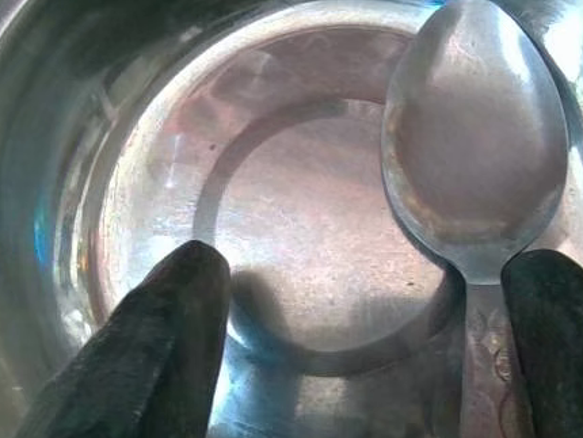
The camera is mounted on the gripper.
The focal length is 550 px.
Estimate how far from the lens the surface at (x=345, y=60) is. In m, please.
0.140 meters
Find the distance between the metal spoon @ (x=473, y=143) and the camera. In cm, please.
11.5 centimeters
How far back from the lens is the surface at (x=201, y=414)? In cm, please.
8.3 centimeters
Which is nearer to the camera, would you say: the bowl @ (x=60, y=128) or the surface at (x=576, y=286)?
the surface at (x=576, y=286)
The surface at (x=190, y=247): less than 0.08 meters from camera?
no
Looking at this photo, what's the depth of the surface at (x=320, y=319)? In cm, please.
12.4 centimeters
